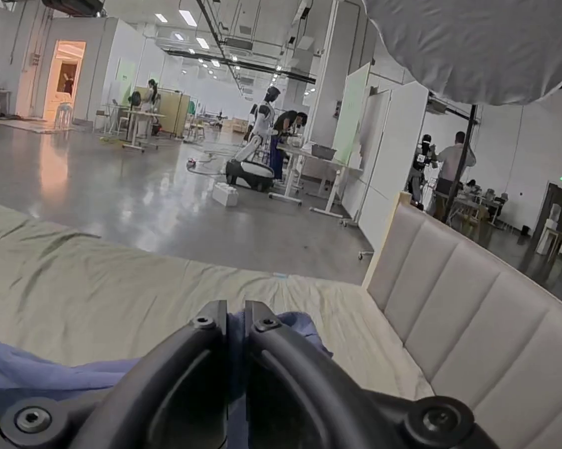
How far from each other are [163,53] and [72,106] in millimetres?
2732

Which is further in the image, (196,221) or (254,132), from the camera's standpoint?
(254,132)

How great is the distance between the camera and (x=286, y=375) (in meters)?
0.074

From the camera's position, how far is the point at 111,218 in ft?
6.821

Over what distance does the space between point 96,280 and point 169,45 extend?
7675mm

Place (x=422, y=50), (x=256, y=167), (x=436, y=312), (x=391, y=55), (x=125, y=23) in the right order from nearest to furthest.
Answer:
1. (x=436, y=312)
2. (x=422, y=50)
3. (x=391, y=55)
4. (x=256, y=167)
5. (x=125, y=23)

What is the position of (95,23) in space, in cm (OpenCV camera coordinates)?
(-434.4, -477.1, 453.8)

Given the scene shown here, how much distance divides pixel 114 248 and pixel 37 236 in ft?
0.917

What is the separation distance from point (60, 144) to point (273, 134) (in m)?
3.757

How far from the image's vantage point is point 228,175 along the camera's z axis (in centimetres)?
401.0

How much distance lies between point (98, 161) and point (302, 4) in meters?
5.628

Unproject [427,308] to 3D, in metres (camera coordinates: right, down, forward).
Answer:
(0.395, 0.232, 0.689)

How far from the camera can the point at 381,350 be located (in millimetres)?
720

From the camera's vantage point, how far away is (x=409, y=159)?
2390 mm

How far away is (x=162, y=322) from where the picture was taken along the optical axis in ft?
2.024

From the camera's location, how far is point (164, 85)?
19.842 feet

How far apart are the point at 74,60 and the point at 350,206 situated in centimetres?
716.1

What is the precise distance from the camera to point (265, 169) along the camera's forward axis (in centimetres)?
407.2

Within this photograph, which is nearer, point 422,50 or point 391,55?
point 422,50

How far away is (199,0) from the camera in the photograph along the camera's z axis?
4821 mm

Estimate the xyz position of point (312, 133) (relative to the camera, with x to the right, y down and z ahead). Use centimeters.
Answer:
(66.5, -178.5, 542.7)

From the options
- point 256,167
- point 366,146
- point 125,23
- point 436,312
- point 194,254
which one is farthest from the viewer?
point 125,23

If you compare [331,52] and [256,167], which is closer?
[256,167]
